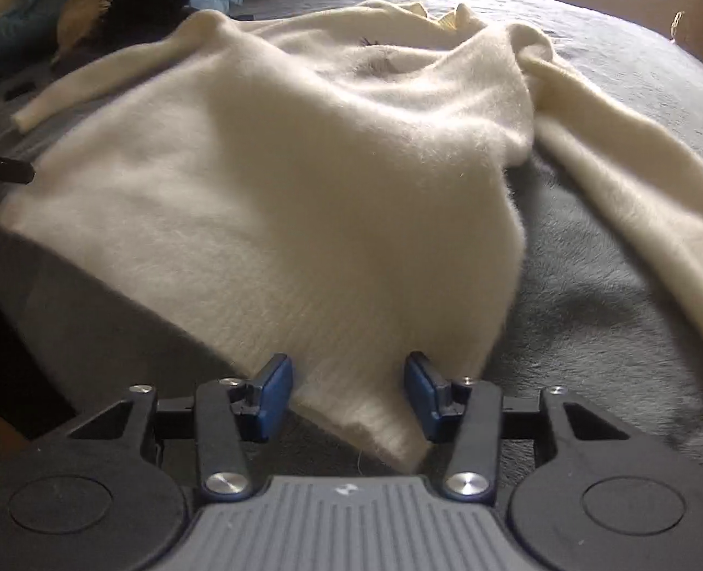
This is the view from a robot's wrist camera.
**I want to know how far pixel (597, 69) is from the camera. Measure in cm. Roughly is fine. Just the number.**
48

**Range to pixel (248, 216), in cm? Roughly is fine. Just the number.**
16

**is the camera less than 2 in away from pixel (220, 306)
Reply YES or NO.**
NO.

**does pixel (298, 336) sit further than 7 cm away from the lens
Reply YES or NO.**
YES.

